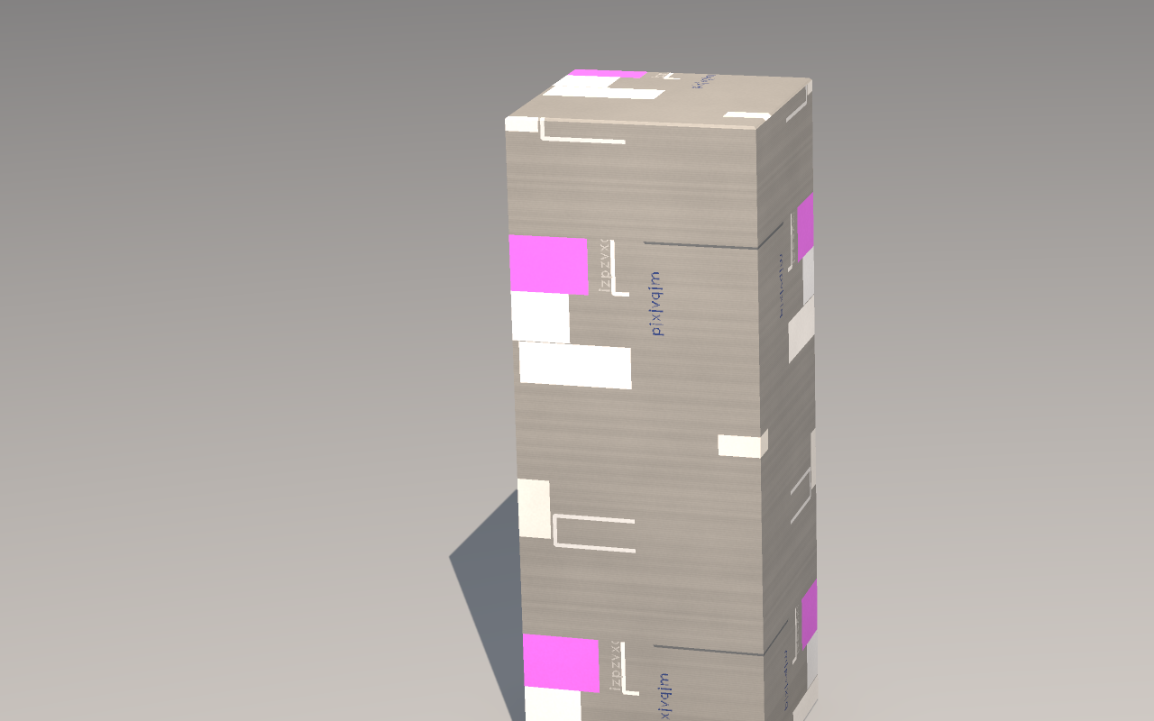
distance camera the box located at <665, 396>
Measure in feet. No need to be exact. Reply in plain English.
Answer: 4 feet.
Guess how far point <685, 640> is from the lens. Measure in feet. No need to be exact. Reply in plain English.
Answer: Estimated at 4 feet.
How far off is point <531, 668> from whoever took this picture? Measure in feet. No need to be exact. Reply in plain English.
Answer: Maybe 4 feet.
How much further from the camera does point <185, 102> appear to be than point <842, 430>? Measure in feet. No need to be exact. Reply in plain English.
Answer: Close to 2 feet.
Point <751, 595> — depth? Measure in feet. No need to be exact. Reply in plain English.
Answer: Depth: 4 feet.
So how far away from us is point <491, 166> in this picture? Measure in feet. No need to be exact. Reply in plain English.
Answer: It's 6 feet away.
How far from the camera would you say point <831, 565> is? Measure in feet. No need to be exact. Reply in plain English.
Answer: The camera is 4 feet from point <831, 565>.
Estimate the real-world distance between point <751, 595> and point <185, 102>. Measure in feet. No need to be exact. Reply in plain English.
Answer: Close to 3 feet.
